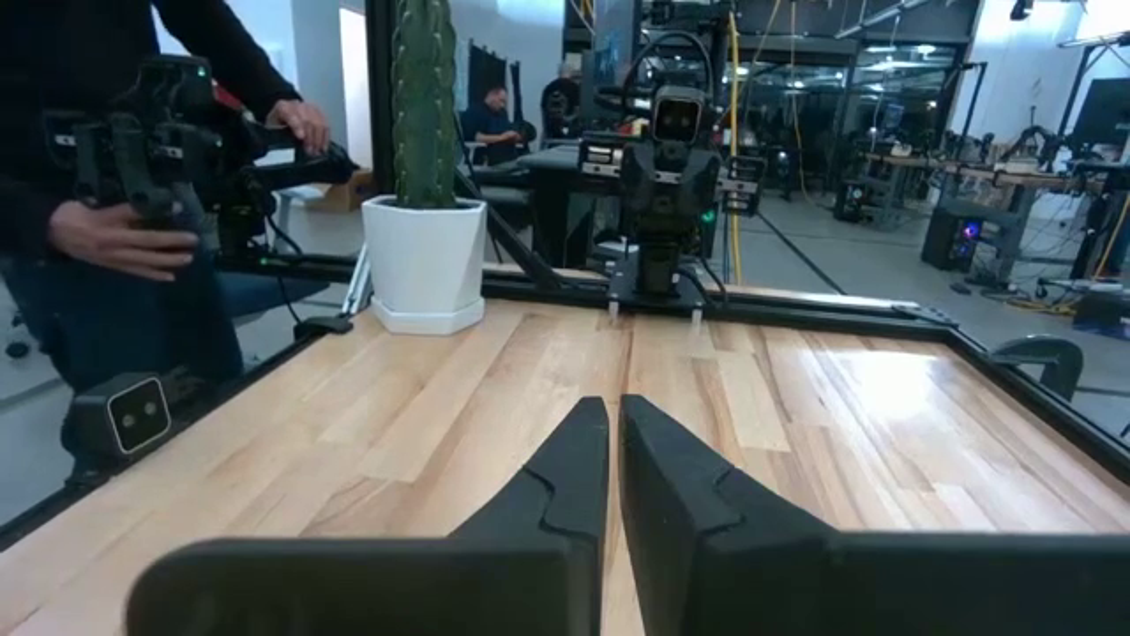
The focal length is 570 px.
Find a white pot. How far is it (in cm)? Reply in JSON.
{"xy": [426, 241], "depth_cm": 60.0}
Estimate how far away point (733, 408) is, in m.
0.520
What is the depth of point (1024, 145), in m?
4.740
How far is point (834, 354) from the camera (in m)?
0.654
